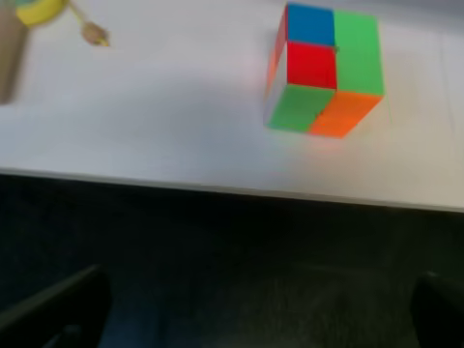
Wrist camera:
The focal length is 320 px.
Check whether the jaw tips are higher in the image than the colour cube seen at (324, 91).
no

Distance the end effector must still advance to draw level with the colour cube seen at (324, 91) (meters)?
0.08

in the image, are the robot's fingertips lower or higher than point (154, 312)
higher

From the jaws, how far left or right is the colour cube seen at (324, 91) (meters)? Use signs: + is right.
0.03

